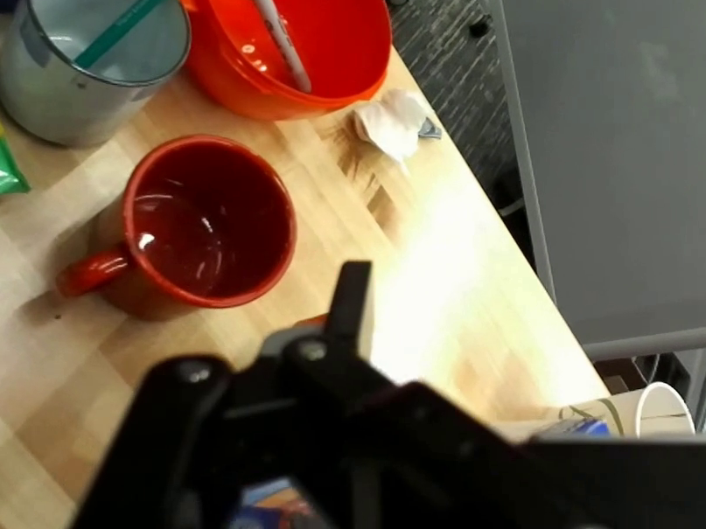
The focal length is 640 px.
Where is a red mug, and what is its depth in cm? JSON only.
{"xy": [192, 237], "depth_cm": 39.5}
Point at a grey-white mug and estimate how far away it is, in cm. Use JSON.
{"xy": [72, 103], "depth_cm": 31.6}
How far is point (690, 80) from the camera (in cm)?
152.5
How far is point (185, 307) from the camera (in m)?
0.338
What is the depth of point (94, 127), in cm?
34.4
